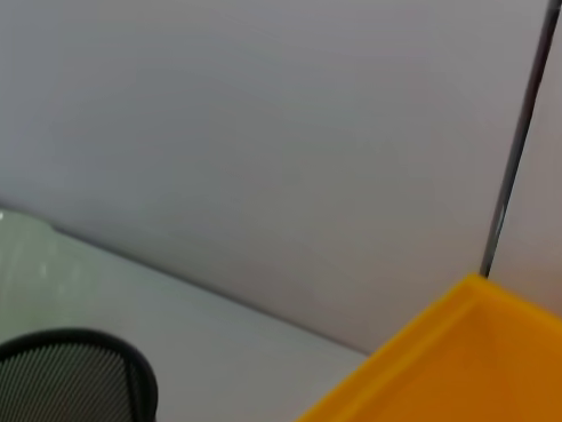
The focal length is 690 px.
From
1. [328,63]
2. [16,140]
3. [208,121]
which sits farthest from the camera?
[16,140]

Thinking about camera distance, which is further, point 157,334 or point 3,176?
point 3,176

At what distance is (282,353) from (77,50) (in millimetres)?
222

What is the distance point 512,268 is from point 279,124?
14.1 cm

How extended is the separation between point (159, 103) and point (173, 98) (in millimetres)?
12

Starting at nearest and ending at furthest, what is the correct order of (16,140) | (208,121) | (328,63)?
(328,63)
(208,121)
(16,140)

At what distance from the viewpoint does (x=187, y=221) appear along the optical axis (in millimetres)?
450

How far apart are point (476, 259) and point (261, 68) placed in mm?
148

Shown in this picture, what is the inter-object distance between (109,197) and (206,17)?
17.0 cm

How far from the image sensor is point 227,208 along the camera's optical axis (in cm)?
42.6

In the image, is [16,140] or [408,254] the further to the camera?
[16,140]

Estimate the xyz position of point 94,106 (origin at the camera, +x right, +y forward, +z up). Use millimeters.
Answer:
(-117, 438, 65)

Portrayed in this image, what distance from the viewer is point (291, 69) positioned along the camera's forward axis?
34.9 cm

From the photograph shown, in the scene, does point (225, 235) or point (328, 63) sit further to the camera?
point (225, 235)

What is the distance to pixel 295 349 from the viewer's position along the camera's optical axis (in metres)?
0.429

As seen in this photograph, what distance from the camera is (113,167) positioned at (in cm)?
46.0

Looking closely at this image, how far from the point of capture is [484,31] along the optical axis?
0.291 meters

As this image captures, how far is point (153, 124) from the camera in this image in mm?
420

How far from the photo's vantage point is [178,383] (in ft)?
1.325

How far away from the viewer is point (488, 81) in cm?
30.1

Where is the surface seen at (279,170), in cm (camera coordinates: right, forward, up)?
(-0.1, 38.8, 2.3)

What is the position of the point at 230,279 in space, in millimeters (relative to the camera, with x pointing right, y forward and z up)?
(-34, 461, -46)

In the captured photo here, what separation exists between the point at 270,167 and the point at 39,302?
0.177m
